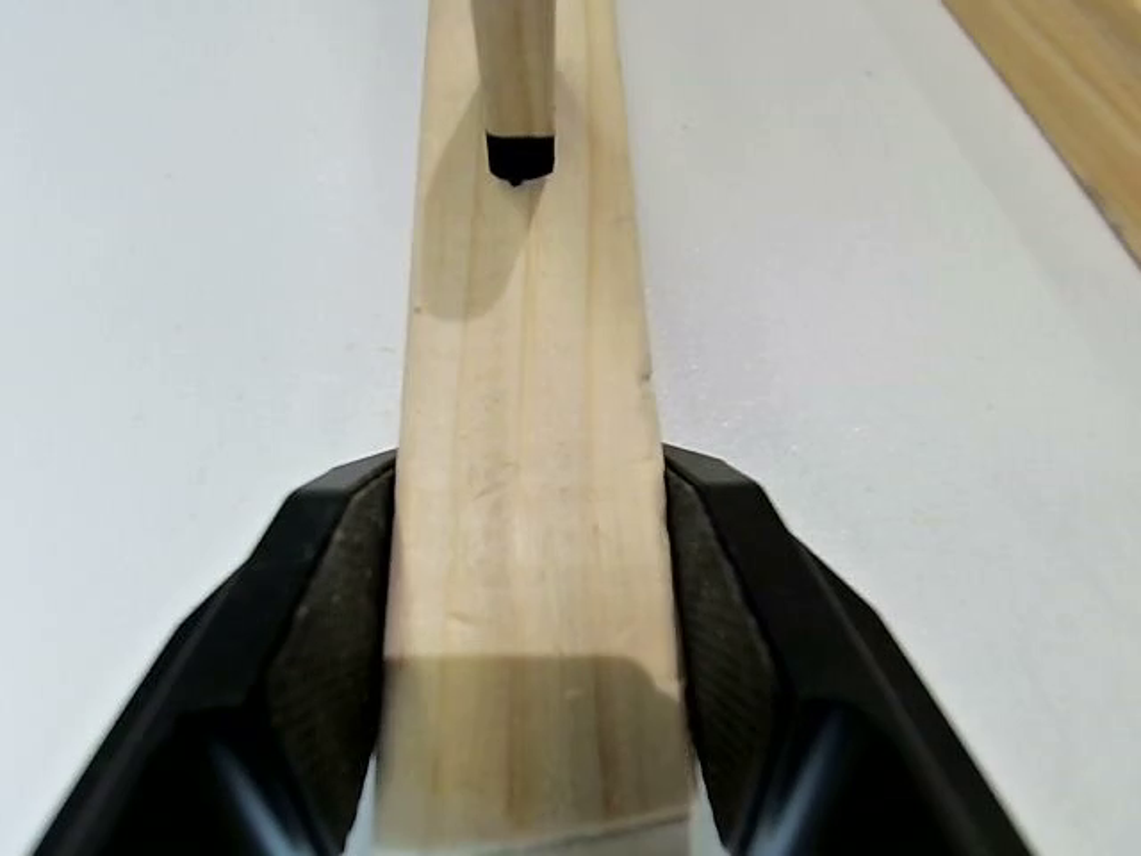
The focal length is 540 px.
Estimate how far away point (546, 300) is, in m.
0.095
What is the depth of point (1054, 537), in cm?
10.6
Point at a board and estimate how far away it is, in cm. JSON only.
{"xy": [532, 730], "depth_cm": 7.0}
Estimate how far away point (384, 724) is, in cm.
7.1
